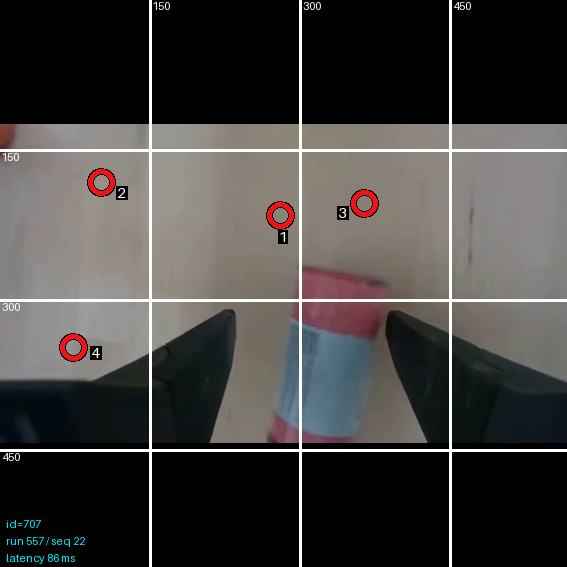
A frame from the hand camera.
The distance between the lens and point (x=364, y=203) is 121 millimeters.
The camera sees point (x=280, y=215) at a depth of 131 millimeters.
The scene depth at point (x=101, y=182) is 162 millimeters.
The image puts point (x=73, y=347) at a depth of 167 millimeters.
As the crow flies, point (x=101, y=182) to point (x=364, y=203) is 145 millimeters.
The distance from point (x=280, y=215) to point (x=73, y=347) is 144 millimeters.
